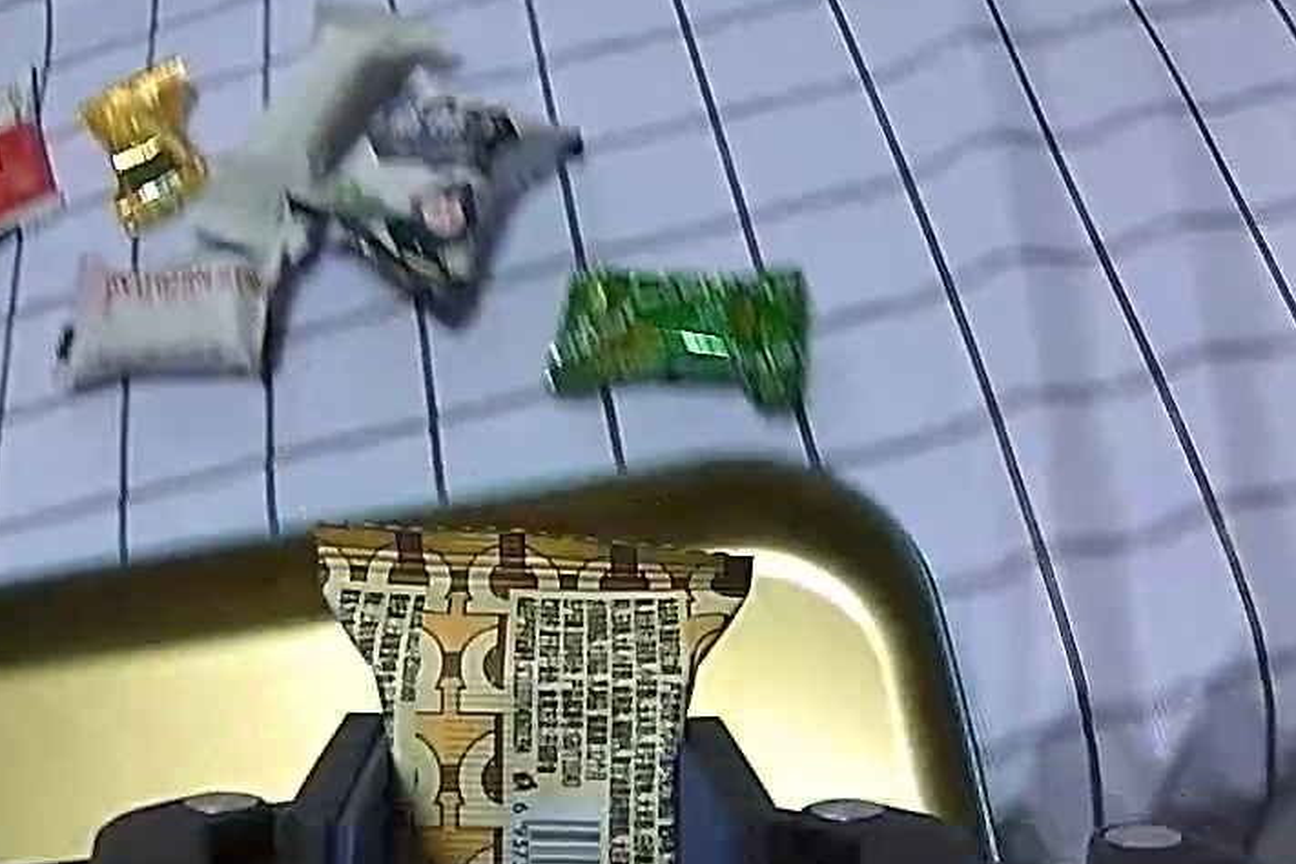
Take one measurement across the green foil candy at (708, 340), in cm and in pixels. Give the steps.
Real size ≈ 5.5 cm
Endpoints: (557, 339), (808, 342)
Size in pixels = √((808 - 557)² + (342 - 339)²) = 251 px
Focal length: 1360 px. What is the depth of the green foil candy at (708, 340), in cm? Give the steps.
Depth = focal length · real size / size in pixels = 1360 · 5.5 / 251 = 29.8 cm
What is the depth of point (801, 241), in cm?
30.7
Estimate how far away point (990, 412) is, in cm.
27.1
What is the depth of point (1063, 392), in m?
0.268
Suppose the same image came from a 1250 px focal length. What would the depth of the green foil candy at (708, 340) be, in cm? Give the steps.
Depth = focal length · real size / size in pixels = 1250 · 5.5 / 251 = 27.4 cm
